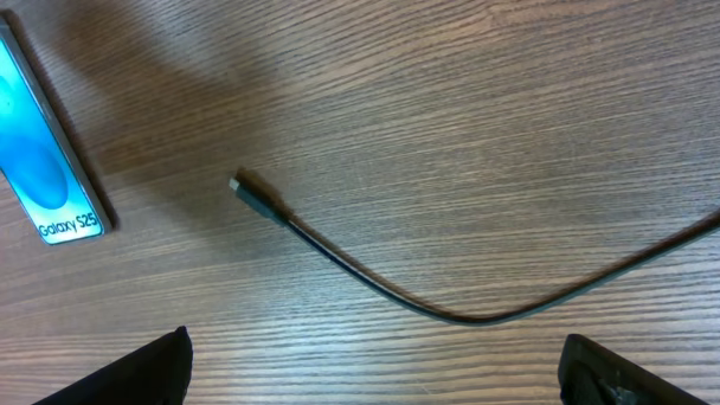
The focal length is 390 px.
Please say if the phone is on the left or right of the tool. Left.
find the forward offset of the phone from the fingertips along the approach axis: 16.8cm.
